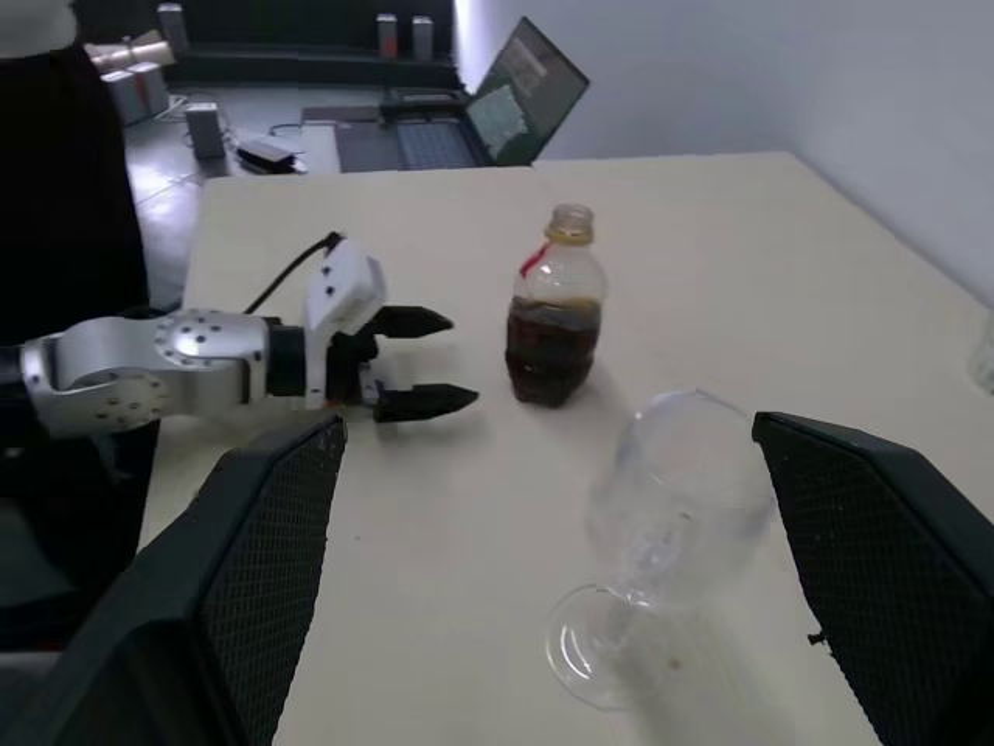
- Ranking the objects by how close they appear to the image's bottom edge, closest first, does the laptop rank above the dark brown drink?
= no
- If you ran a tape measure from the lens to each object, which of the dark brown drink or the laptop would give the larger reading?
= the laptop
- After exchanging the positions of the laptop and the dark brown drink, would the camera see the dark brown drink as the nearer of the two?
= no
